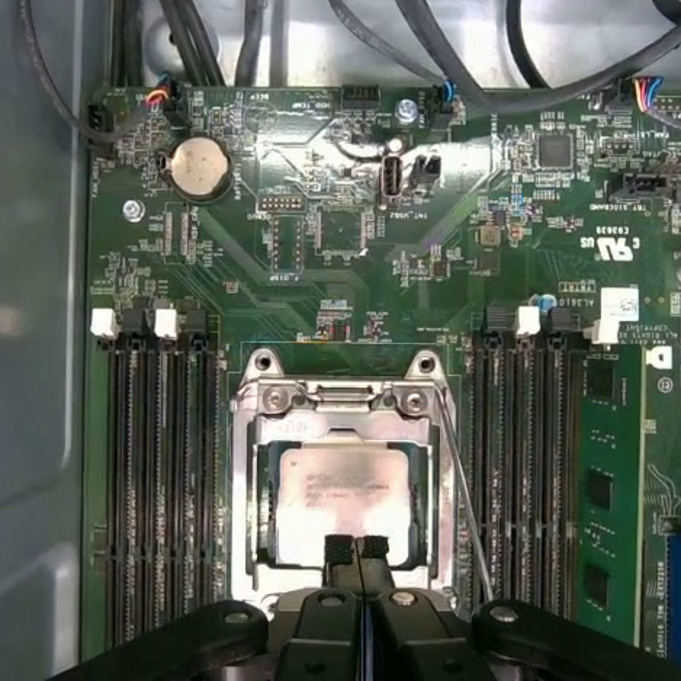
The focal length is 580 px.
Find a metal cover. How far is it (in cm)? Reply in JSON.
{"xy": [337, 488], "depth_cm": 18.9}
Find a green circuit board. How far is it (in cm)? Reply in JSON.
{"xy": [366, 237], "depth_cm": 19.9}
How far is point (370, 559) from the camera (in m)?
0.14
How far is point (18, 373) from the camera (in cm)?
16.4
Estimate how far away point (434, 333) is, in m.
0.20
